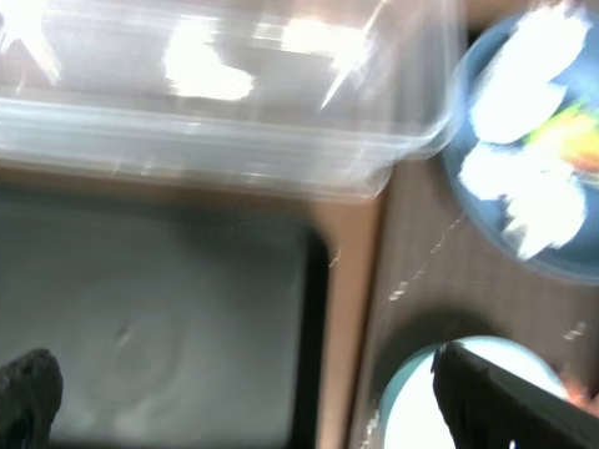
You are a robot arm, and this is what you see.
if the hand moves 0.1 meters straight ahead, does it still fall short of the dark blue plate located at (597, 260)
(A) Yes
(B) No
A
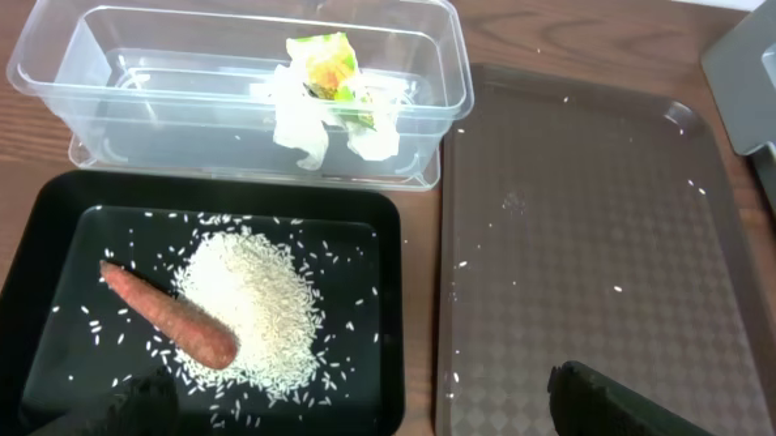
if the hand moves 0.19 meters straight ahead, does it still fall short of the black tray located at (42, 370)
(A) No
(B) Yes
A
